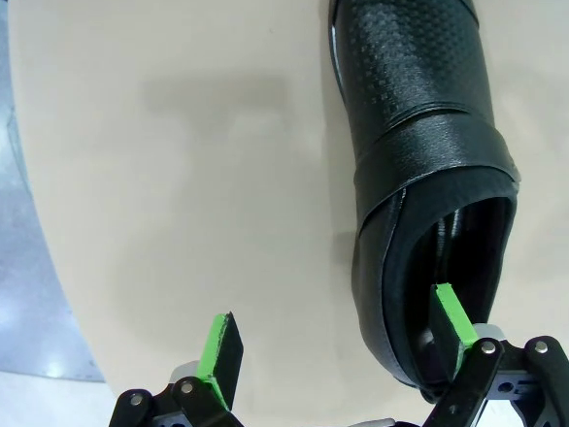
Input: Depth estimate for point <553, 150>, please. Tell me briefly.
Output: The distance from the camera to point <553, 150> is 21.3 cm.
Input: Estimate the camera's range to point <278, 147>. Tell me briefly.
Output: Measured from the camera, point <278, 147> is 19.8 cm away.
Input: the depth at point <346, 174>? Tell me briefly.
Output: Point <346, 174> appears at a camera distance of 20.7 cm.
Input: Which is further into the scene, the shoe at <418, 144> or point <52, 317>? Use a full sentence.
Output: As for the shoe at <418, 144> and point <52, 317>, the farther away is point <52, 317>.
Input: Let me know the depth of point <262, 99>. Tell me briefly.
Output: Looking through the camera, point <262, 99> is about 18.8 cm away.
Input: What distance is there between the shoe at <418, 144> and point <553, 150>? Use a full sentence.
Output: distance from the shoe at <418, 144> to point <553, 150> is roughly 18.6 cm
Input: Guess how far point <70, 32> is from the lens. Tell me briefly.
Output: The camera's distance to point <70, 32> comes out to 16.2 cm.
